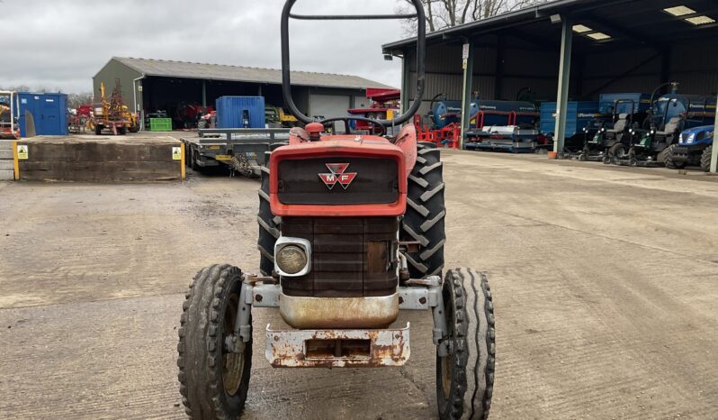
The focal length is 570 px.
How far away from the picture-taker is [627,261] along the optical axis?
216 inches

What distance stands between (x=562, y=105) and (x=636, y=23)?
272 inches

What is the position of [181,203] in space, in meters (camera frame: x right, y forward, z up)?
(-2.78, 8.97, 0.11)

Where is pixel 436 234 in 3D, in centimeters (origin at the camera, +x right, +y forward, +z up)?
(50, 364, -16)

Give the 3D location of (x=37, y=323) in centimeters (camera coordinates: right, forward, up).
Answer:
(-215, 383, -76)

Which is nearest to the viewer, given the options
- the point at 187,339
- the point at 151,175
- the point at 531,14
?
the point at 187,339

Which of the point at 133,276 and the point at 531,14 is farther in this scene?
the point at 531,14

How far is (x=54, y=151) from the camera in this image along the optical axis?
11.1 meters

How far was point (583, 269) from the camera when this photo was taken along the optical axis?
5.26 m

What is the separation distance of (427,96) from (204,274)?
25127mm

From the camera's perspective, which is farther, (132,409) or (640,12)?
(640,12)

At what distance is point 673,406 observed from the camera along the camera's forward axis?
284cm

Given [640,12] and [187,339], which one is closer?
[187,339]

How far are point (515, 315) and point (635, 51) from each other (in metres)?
26.4

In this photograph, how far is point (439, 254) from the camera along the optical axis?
3.74 meters

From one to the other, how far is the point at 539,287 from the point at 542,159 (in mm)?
14851

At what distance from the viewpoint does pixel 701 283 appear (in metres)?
4.82

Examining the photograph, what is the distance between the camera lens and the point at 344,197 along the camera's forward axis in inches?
95.1

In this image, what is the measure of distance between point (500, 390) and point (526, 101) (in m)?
23.9

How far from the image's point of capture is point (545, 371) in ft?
10.5

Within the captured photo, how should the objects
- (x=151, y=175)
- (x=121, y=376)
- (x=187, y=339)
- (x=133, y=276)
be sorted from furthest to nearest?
(x=151, y=175) → (x=133, y=276) → (x=121, y=376) → (x=187, y=339)

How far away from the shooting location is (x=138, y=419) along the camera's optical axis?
8.81 feet

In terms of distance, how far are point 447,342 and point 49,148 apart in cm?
1091
